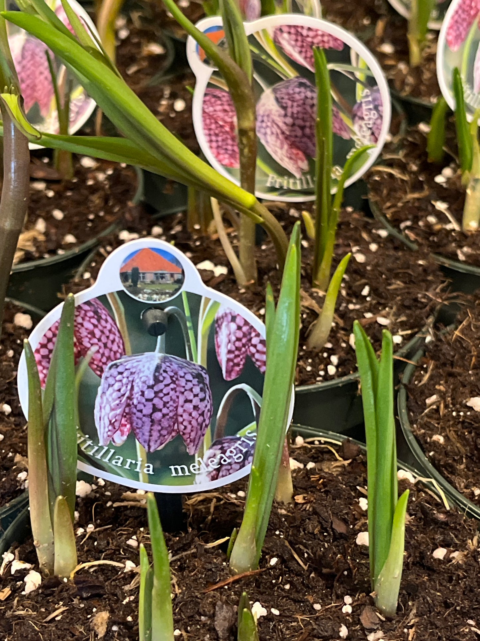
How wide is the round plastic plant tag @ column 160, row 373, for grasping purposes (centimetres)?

I'd estimate 7.1cm.

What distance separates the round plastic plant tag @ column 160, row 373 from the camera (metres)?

Roughly 0.284m.

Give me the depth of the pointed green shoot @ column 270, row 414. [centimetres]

Its depth is about 26.6cm.

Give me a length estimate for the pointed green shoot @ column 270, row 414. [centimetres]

Roughly 9.2cm.

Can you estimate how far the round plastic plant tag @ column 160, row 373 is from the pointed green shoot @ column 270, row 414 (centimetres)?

roughly 3.7cm

